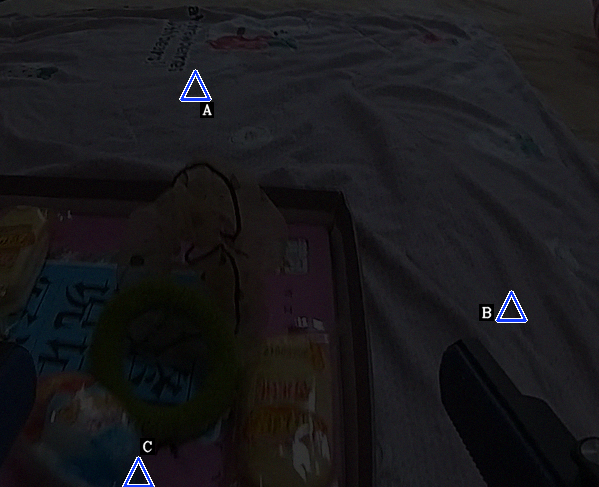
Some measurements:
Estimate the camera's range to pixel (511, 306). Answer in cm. 30.5 centimeters
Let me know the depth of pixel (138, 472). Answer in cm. 18.7 centimeters
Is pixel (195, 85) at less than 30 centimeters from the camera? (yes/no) no
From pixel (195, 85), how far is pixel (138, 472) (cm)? 39.6 centimeters
